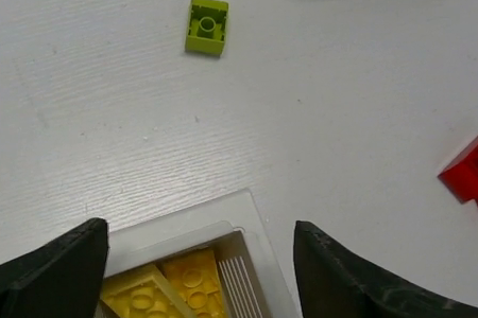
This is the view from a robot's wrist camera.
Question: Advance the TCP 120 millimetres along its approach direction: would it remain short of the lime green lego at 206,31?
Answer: Yes

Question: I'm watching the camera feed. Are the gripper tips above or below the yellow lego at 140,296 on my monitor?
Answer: In the picture, the gripper tips are above the yellow lego at 140,296.

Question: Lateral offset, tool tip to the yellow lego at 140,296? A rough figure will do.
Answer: Roughly 34 millimetres left for the yellow lego at 140,296.

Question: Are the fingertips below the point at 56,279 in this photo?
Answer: No.

